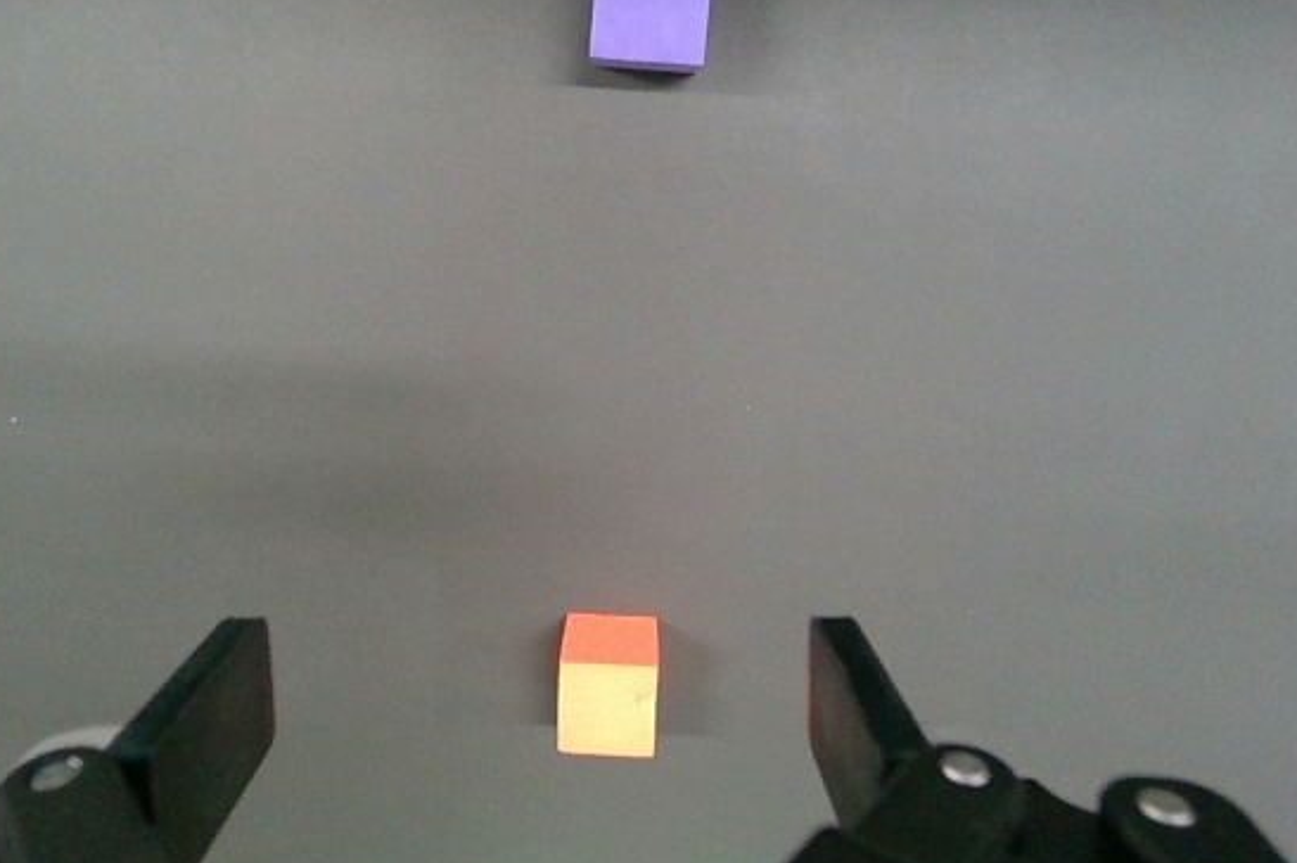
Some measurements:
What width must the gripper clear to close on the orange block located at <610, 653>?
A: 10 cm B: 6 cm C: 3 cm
B
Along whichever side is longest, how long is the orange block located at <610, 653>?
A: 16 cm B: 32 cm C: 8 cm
C
